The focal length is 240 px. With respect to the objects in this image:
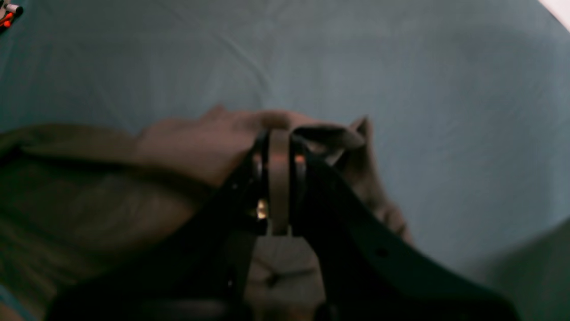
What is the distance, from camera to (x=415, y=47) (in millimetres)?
198

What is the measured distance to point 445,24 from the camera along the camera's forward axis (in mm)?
195

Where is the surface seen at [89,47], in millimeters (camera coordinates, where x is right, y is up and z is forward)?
(-254, 146, 312)

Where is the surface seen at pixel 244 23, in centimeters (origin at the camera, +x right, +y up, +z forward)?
(-4.2, 14.1, 25.1)

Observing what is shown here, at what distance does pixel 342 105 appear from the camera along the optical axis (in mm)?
208

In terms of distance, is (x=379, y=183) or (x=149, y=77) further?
(x=149, y=77)

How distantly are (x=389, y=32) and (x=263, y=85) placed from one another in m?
0.118

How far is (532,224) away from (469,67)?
0.389 feet

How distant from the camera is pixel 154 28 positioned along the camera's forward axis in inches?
11.28

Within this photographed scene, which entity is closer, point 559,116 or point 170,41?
point 559,116

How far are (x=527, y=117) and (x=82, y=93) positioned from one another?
0.449 m

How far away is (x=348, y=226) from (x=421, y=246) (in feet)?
0.464

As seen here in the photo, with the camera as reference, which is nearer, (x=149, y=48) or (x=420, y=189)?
(x=420, y=189)

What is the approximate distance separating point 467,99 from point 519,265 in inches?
4.62

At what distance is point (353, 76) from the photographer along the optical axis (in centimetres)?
20.9

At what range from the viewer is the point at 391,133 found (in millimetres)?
192

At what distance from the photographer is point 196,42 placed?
0.265 m

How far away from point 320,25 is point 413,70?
93mm

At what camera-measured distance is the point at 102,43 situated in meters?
0.307

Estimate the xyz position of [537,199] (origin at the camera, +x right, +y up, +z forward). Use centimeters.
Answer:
(16.8, -2.6, 16.0)

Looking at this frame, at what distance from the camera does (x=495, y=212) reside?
16.5 cm
